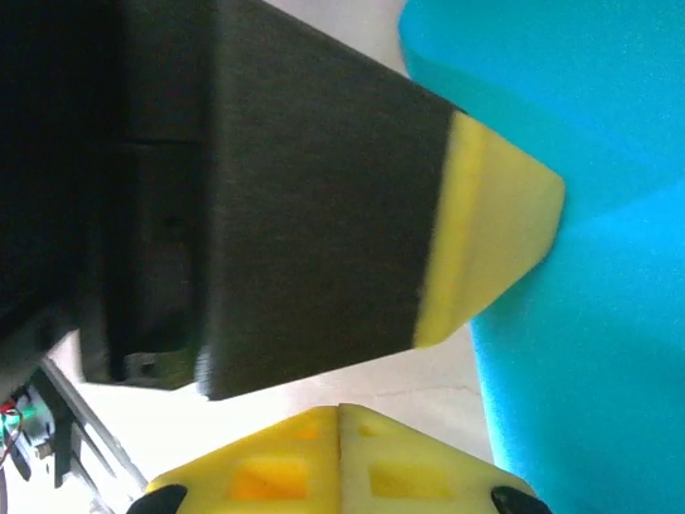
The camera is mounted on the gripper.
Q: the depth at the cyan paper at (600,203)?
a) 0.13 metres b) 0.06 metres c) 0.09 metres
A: c)
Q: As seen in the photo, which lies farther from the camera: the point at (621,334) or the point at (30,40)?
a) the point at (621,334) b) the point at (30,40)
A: a)
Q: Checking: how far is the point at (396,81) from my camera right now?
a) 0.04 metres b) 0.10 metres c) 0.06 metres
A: c)
